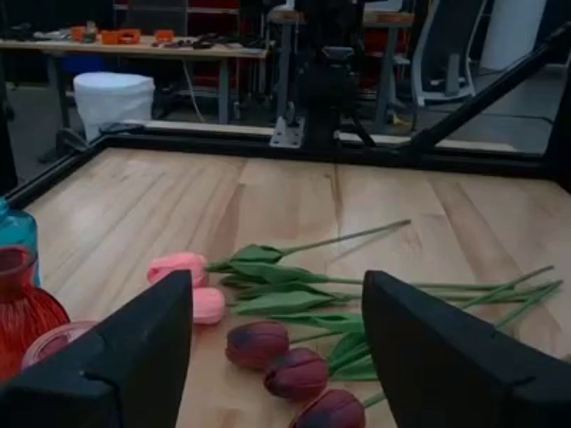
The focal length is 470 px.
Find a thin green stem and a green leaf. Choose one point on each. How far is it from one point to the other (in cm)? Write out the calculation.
Thin green stem: pixel (327, 334), depth: about 38.2 cm
Green leaf: pixel (282, 302), depth: about 40.7 cm
Difference across the image: about 4.0 cm
Depth difference = 40.7 - 38.2 = 2.5 cm
Distance = sqrt(difference across the image^2 + depth difference^2) = sqrt(4.0^2 + 2.5^2) = 4.7 cm
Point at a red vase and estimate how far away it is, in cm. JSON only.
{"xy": [17, 312], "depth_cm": 27.6}
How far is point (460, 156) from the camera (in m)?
0.758
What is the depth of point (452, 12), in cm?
280.8
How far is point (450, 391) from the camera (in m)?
0.073
